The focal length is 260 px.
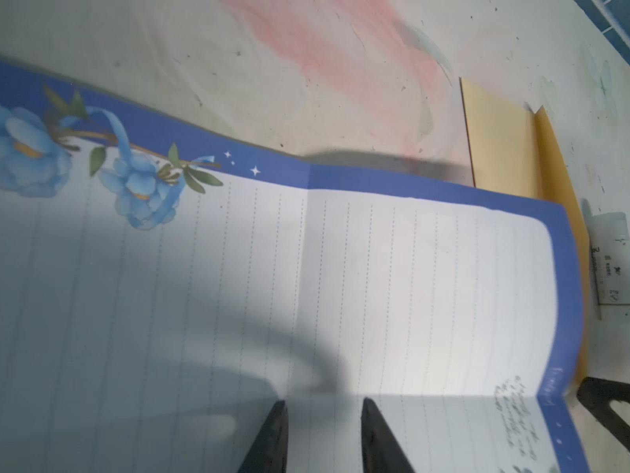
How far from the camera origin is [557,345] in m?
0.11

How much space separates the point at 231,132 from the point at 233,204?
0.092ft

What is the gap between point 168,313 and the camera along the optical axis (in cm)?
8.3

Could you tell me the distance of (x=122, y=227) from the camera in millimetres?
82

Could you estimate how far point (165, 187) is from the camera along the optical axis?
3.51 inches

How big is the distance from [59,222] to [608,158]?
1.660 feet

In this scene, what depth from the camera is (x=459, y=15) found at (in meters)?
0.20

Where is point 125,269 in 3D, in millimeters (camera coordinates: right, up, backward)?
(-57, -9, -80)

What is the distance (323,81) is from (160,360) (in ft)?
0.42

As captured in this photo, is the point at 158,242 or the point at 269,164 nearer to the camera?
the point at 158,242

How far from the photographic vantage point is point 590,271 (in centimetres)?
25.1

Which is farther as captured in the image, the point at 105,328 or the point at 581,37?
the point at 581,37

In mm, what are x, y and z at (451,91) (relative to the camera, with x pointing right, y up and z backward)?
(92, 90, -183)

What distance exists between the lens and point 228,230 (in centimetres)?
9.5

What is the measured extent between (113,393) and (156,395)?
0.035ft

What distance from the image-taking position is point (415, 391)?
104mm

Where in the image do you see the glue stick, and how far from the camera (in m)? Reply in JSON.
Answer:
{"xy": [609, 253], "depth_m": 0.243}
